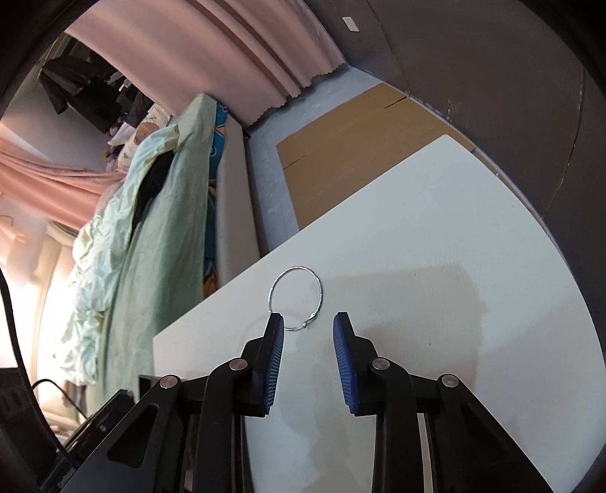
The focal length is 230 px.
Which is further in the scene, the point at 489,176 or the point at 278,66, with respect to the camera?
the point at 278,66

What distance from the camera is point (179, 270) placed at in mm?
411

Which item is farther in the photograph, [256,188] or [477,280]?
[256,188]

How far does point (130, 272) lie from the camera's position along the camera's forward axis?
1.539 ft

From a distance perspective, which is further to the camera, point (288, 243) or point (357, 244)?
point (288, 243)

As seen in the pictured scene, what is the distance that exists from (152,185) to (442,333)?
28.88 inches

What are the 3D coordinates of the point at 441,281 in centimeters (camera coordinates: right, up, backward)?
(8.0, -1.2, -12.3)

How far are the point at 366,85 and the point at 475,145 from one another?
27.95 inches

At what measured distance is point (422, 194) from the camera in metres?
0.15

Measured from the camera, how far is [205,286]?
47.8 centimetres

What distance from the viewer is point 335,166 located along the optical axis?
828 millimetres

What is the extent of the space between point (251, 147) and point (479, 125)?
120.5 cm

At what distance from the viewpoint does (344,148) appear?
2.751 feet

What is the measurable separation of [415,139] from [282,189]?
0.57 metres

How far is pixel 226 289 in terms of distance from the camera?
0.740 ft

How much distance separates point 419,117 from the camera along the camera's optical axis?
0.69 meters

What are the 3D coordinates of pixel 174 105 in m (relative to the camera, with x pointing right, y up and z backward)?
(-0.816, 0.960, -1.029)

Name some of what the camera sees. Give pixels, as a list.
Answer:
- hoop (302,268)
